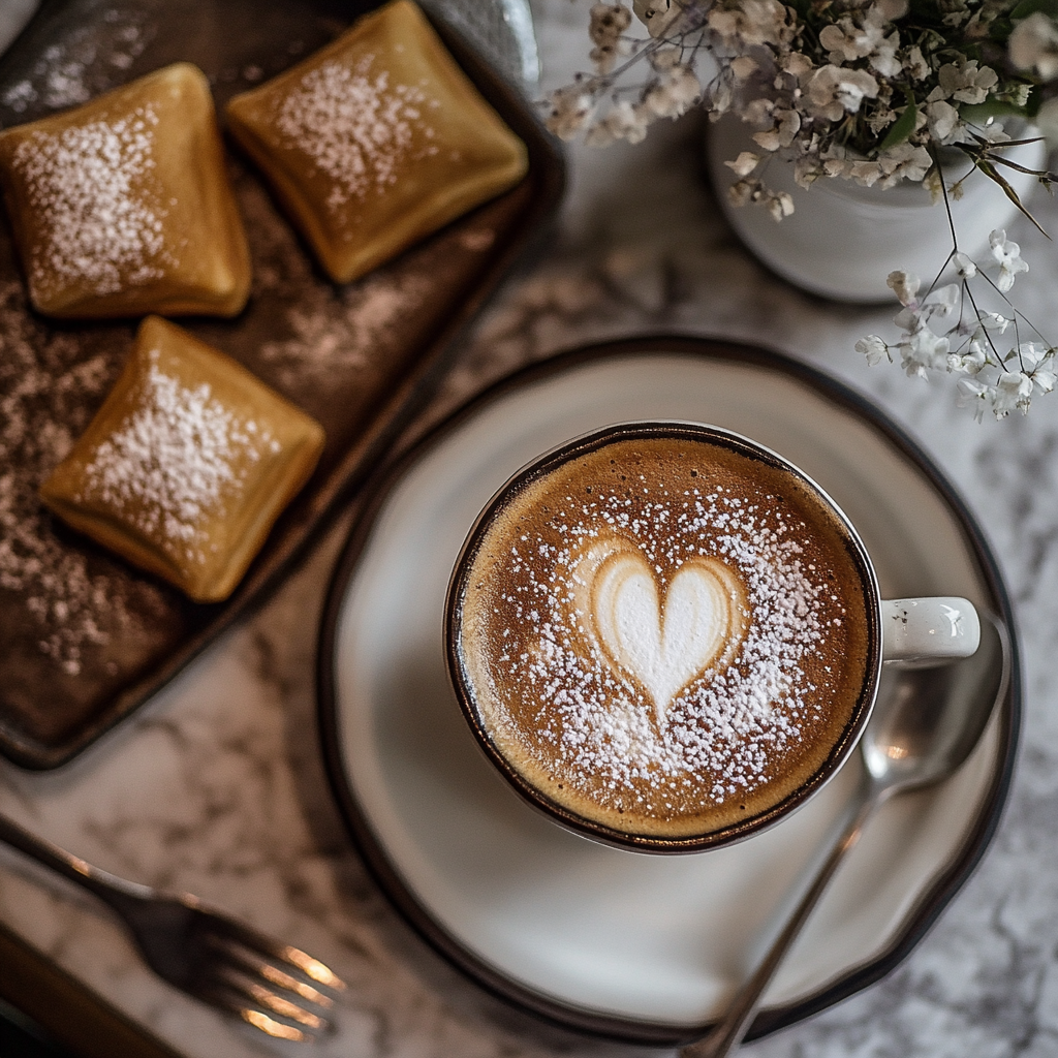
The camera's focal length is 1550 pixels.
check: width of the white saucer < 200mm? yes
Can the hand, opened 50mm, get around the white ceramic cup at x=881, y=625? no
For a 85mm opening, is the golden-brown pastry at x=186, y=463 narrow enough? yes
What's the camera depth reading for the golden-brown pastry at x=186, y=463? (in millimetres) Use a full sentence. The picture puts the golden-brown pastry at x=186, y=463 at a depth of 366mm.
